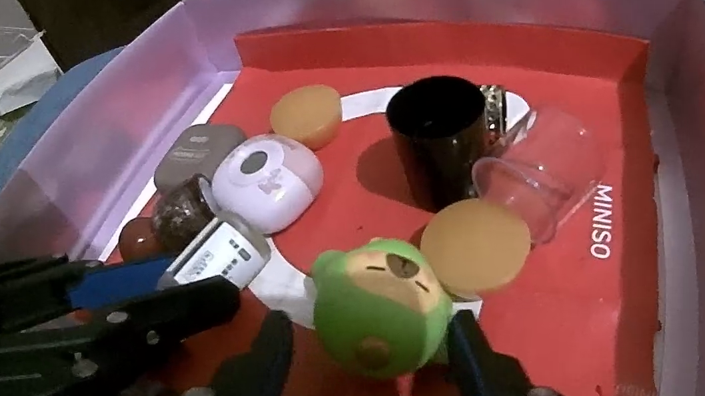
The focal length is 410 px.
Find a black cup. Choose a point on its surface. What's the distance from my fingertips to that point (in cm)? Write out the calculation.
Where the fingertips would meet: at (372, 329), depth ≈ 12.9 cm
Black cup: at (438, 148), depth ≈ 13.5 cm
Forward = object depth - fingertip depth = 13.5 - 12.9 = 0.6 cm
Right of the fingertips ≈ 2.2 cm
Down from the fingertips ≈ -6.0 cm
Distance = sqrt(forward^2 + right^2 + down^2) = sqrt(0.6^2 + 2.2^2 + (-6.0)^2) = 6.4 cm
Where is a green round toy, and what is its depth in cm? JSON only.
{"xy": [378, 315], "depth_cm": 10.4}
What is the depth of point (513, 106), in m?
0.188
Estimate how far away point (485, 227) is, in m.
0.133
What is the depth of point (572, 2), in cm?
16.0
